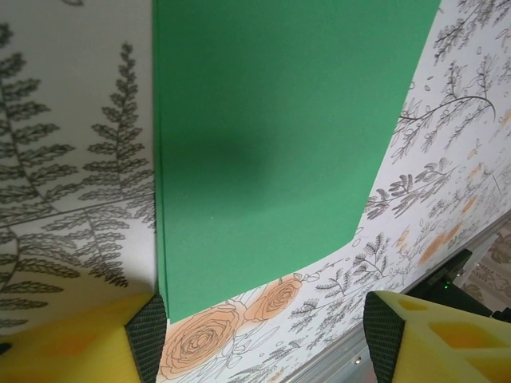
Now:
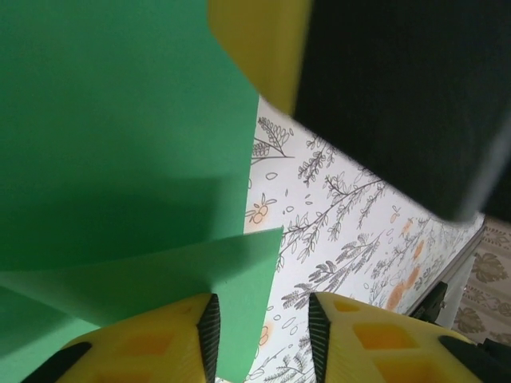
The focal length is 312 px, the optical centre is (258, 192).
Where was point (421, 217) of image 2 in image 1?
[488, 167]
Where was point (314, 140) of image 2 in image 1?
[466, 1]
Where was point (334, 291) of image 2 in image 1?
[400, 214]
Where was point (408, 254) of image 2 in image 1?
[461, 205]
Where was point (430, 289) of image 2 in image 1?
[456, 253]
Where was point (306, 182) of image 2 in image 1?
[436, 57]
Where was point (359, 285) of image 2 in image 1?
[418, 218]
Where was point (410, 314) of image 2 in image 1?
[434, 271]
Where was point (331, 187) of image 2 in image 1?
[450, 80]
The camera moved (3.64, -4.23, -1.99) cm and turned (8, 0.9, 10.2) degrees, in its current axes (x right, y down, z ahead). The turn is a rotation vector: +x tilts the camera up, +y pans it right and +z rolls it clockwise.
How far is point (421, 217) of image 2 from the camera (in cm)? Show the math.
Same point in image 1: (488, 167)
Lens distortion: small
Without the rotation = (488, 167) rotated by (-8, -0.9, -10.2) degrees = (474, 171)
Disparity in x = 474 - 421 = 53 px
Pixels from centre = 474 - 258 = 216 px
Depth = (focal length * move right - pixels from centre * move ahead) / disparity = (312 * 3.64 - 216 * (-1.99)) / 53 = (1135.68 - (-429.84)) / 53 = 1565.52 / 53 = 29.5 cm
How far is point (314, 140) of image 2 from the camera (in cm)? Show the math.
Same point in image 1: (466, 1)
Lens distortion: small
Without the rotation = (466, 1) rotated by (-8, -0.9, -10.2) degrees = (413, 28)
Disparity in y = 28 - 140 = -112 px
Pixels from centre = 28 - 192 = -164 px
Depth = (focal length * move down - pixels from centre * move ahead) / disparity = (312 * (-4.23) - (-164) * (-1.99)) / (-112) = (-1319.76 - 326.36) / (-112) = -1646.12 / (-112) = 14.7 cm
